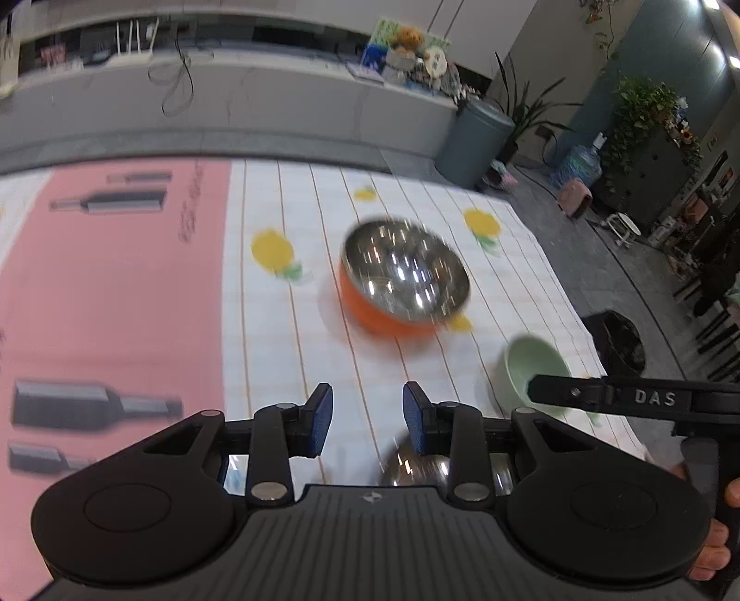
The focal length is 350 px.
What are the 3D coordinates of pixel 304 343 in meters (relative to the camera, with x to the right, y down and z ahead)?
(-0.062, 0.032, 0.314)

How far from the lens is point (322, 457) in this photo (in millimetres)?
257

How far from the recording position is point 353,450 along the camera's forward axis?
0.269 m

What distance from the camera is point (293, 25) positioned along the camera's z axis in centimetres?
115.1

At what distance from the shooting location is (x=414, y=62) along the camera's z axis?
130.3 cm

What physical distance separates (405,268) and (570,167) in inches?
94.01

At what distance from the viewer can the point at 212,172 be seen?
16.41 inches

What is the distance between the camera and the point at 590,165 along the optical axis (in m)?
1.924

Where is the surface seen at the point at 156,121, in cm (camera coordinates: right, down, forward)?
(-88.0, -76.6, 105.8)

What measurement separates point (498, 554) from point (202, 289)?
33.1 centimetres

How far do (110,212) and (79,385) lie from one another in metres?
0.223

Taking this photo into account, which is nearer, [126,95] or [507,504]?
[507,504]

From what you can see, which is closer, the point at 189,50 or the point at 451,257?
the point at 451,257

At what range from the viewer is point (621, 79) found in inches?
59.43

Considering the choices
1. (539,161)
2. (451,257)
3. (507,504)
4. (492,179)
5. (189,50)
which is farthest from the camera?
(539,161)

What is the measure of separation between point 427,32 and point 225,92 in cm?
100.1

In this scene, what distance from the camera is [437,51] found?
1.328m

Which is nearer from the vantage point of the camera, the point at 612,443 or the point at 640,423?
the point at 612,443

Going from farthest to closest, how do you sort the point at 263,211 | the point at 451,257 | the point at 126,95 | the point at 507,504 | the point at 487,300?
the point at 126,95, the point at 487,300, the point at 263,211, the point at 451,257, the point at 507,504

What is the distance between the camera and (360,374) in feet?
1.034

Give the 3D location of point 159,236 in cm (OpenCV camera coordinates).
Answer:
(-23.6, -8.1, 32.7)

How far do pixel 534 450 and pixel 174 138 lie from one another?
1508 mm

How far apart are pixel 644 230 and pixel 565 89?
1.892 m
